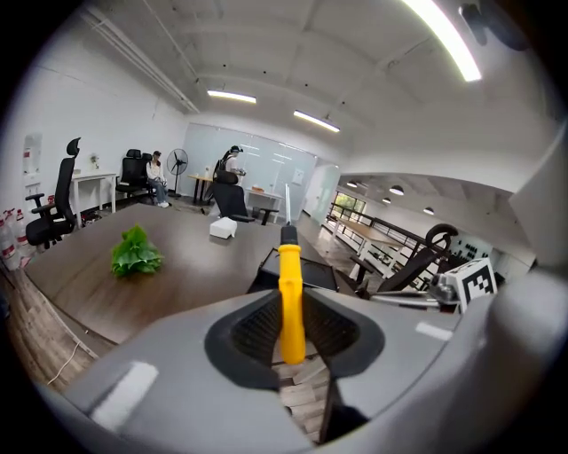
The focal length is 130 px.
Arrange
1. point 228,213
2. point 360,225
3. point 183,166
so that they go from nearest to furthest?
point 228,213 < point 360,225 < point 183,166

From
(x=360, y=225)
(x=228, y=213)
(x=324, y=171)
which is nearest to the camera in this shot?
(x=228, y=213)

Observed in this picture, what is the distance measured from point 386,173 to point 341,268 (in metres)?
2.469

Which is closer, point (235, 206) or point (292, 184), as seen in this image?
point (235, 206)

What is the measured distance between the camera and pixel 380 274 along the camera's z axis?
2323 millimetres

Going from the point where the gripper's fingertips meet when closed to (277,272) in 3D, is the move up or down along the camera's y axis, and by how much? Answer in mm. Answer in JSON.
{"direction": "down", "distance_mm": 83}

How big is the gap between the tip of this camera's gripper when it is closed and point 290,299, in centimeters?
1.3

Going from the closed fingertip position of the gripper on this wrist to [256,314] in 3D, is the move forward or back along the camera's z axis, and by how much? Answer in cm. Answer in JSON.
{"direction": "back", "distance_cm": 3.5}

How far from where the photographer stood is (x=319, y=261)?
659mm

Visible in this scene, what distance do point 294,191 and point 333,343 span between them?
165.83 inches

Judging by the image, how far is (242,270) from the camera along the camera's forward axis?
17.10 inches

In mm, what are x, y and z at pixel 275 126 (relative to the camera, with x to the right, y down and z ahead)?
(-321, -2957, 3437)

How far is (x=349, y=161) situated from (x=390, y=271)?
11.887ft

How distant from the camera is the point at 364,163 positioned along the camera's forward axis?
11.001 ft

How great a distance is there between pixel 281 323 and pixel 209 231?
2.113 ft

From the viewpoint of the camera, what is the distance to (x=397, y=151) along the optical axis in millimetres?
2273

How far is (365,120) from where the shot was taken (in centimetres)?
282.2

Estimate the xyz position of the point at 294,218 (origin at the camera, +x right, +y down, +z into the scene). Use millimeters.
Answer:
(256, -232, 4346)

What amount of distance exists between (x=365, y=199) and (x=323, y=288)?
5.456m

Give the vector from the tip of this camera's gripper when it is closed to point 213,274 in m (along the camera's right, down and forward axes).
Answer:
(-0.235, 0.099, 0.264)

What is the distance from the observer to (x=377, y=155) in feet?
9.393

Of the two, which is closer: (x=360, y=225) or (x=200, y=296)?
(x=200, y=296)

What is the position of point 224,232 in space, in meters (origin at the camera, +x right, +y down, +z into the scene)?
(-0.296, 0.034, 0.601)

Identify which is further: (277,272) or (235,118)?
(235,118)

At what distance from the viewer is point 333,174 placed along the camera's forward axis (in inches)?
170.93

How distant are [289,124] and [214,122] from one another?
2270 mm

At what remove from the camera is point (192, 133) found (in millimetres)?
3057
